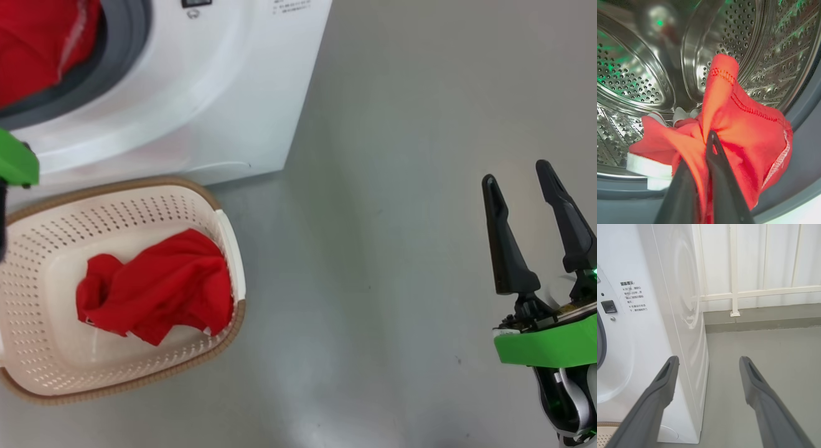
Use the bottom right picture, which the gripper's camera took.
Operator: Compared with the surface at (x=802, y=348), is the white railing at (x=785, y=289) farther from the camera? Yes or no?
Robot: Yes.
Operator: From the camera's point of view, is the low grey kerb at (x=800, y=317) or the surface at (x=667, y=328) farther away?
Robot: The low grey kerb at (x=800, y=317).
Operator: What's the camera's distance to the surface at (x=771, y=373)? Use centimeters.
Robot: 65.8 centimeters.
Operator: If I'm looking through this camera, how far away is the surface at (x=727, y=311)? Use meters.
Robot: 1.115 meters.
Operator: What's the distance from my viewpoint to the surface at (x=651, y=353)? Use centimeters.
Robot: 26.9 centimeters.
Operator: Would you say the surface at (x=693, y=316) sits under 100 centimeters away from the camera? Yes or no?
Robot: Yes.
